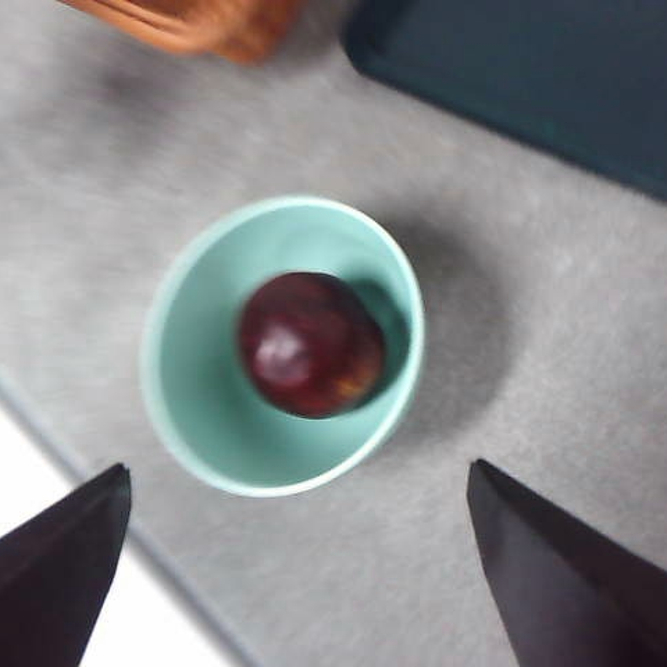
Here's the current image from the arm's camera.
How wide is the plum, so I know how far to open the claw, in cm? Approx. 5.4 cm.
Please tell me the depth of the bowl as seen from the camera. (in cm) Approx. 26.9 cm.
Could you estimate how far the plum is from the camera, in cm? Approx. 23.0 cm.
